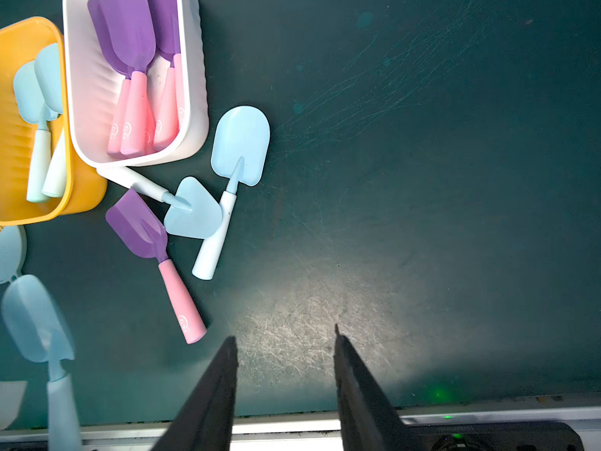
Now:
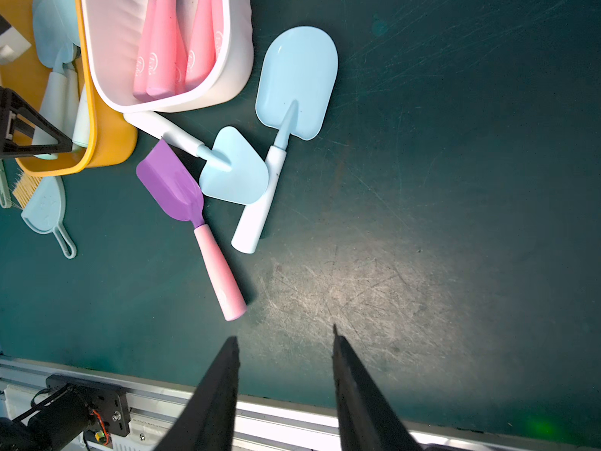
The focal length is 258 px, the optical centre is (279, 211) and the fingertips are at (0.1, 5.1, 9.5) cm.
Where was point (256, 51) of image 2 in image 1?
[211, 121]
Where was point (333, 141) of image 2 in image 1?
[271, 186]
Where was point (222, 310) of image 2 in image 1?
[184, 335]
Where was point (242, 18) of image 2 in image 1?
[199, 99]
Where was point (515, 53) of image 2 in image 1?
[382, 127]
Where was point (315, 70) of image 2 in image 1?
[255, 135]
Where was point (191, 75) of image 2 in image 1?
[158, 139]
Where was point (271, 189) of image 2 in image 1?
[224, 225]
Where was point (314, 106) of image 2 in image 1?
[255, 161]
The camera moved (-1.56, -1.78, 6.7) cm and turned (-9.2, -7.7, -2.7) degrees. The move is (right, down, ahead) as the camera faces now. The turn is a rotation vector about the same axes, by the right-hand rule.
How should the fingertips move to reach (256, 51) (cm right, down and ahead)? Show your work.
Match in image 1: (211, 121)
Lens distortion: small, but non-square pixels can throw off triangulation
Depth ~ 25.9 cm
Right of the camera ~ -2.3 cm
Down from the camera ~ -14.9 cm
Offset = (right, down, depth) - fingertips = (-2.3, -14.9, 25.9) - (0.1, 5.1, 9.5) = (-2.4, -20.0, 16.4) cm
Between the fingers? no
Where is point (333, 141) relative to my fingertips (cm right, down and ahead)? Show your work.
Match in image 1: (271, 186)
Lens distortion: small
With the camera's turn undone = (271, 186) rotated by (9.2, 7.7, 2.7) degrees = (308, 143)
Shift in x = 308 - 333 = -25 px
Pixels from centre = 308 - 279 = 29 px
Depth = (focal length * move right - pixels from centre * move ahead) / shift = (258 * (-1.56) - 29 * 6.7) / (-25) = (-402.48 - 194.3) / (-25) = -596.78 / (-25) = 23.9 cm
Right of the camera ~ 5.0 cm
Down from the camera ~ -6.0 cm
Offset = (right, down, depth) - fingertips = (5.0, -6.0, 23.9) - (0.1, 5.1, 9.5) = (4.9, -11.1, 14.4) cm
Between the fingers? no
